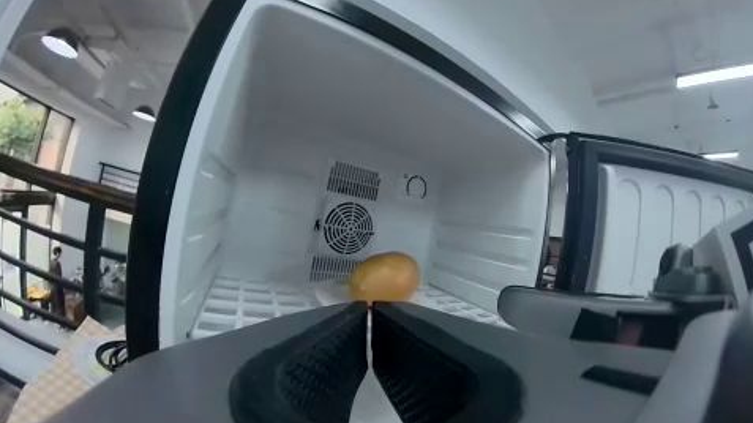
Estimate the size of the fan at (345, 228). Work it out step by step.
True size ≈ 8.5 cm
Endpoints: (324, 239), (371, 216)
Size in the image = √((371 − 324)² + (239 − 216)²) = 52 px
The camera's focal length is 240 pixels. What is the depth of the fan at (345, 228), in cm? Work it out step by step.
Depth = focal length × true size ÷ size in the image = 240 × 8.5 ÷ 52 = 39.2 cm
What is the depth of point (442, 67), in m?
0.195
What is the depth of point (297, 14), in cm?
14.2
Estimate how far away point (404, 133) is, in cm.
31.2
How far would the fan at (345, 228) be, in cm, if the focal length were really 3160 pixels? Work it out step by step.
Depth = focal length × true size ÷ size in the image = 3160 × 8.5 ÷ 52 = 516.5 cm
